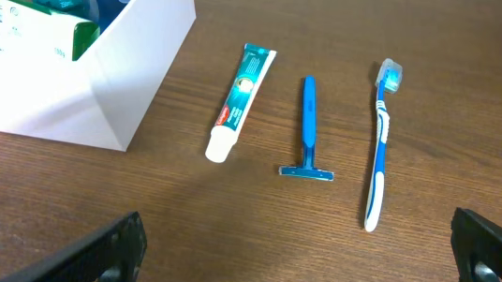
Would a move to the left bring the gripper in line with the long blue handle seen at (308, 111)? Reply YES or NO.
Answer:
NO
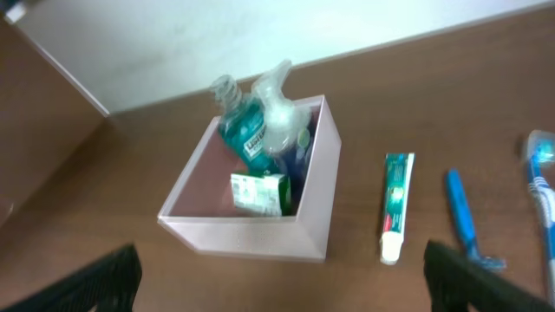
Would a move to the left bring the gripper in line with the handle seen at (453, 183)? Reply YES or NO.
Answer:
NO
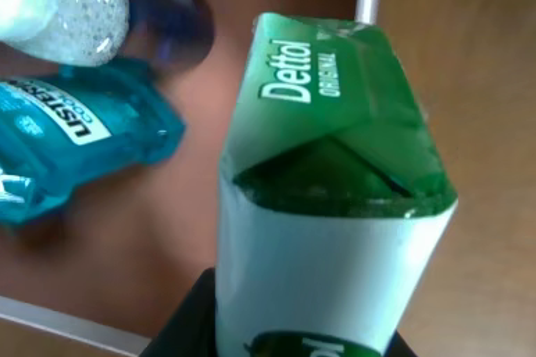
Would a move to the left bring the gripper in line with the teal bottle? Reply YES or NO.
Answer:
YES
